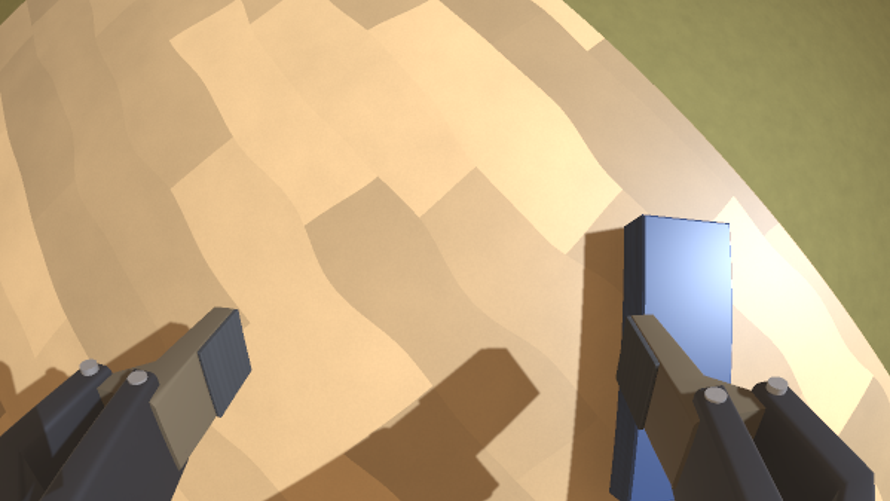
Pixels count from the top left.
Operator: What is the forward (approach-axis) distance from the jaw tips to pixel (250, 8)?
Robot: Roughly 0.090 metres.
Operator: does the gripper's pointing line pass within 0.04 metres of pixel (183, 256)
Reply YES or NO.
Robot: NO.
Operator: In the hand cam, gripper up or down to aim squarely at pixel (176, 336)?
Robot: Down.
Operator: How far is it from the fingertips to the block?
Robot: Roughly 0.082 metres.
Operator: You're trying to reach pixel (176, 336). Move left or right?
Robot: Left.
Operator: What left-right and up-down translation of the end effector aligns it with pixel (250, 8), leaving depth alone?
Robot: Left 0.082 metres and up 0.099 metres.
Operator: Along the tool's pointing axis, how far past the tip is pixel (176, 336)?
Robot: Roughly 0.017 metres.
